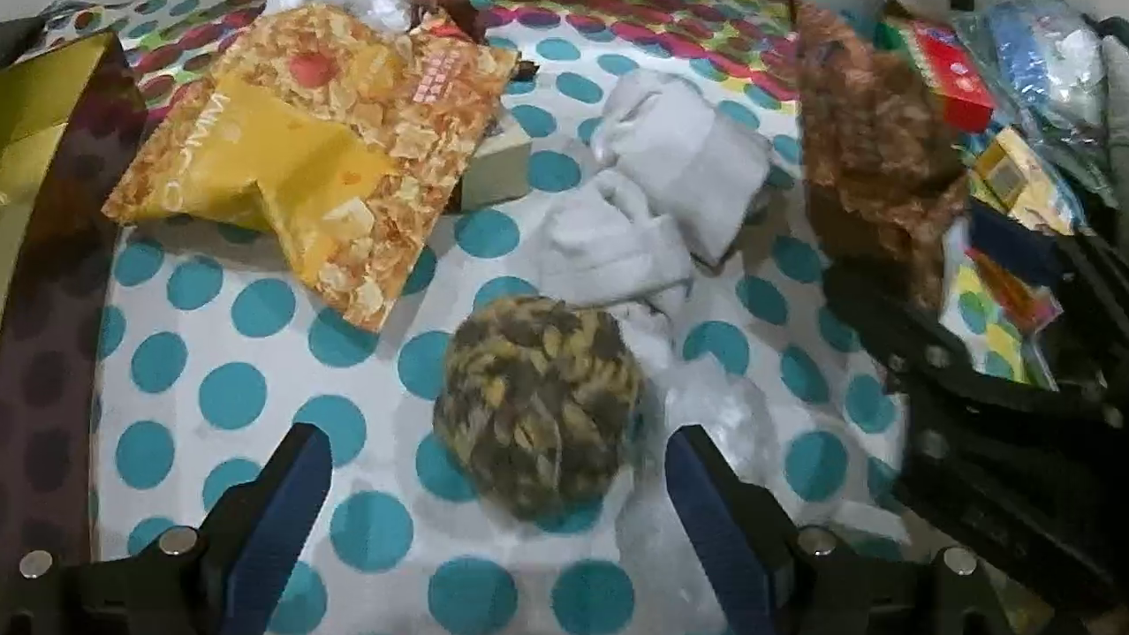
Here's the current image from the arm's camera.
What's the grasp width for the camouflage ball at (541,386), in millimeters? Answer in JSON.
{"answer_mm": 46}
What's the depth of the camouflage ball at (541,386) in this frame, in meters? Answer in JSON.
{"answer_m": 0.119}
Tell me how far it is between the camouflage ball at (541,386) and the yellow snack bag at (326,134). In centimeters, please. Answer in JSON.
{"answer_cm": 11.9}
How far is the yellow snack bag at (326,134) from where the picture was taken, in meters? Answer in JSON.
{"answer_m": 0.180}
